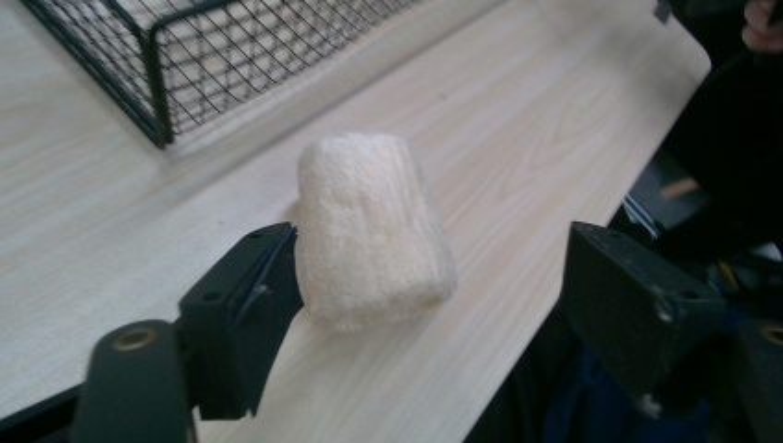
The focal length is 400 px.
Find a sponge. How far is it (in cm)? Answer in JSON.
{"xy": [375, 272], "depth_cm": 14.9}
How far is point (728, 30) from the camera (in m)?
0.469
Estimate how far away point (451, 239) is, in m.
0.243
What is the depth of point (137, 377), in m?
0.056
